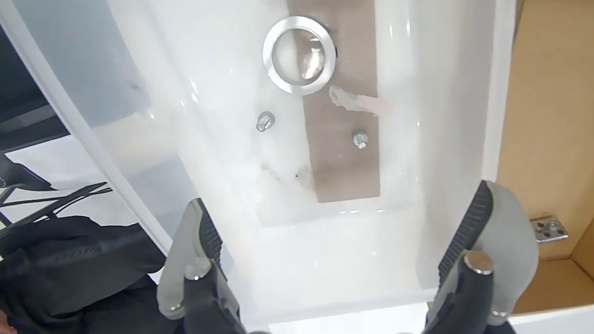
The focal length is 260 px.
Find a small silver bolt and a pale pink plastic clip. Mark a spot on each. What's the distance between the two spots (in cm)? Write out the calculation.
Small silver bolt: pixel (265, 121), depth ≈ 20.8 cm
Pale pink plastic clip: pixel (359, 101), depth ≈ 20.5 cm
Difference across the image ≈ 7.7 cm
Depth difference = 20.8 - 20.5 = 0.3 cm
Total distance = √(difference across the image² + depth difference²) = √(7.7² + 0.3²) = 7.7 cm
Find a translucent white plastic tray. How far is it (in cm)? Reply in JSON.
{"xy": [217, 89], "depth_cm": 19.4}
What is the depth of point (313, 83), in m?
0.183
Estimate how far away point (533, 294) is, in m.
0.277
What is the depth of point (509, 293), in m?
0.079
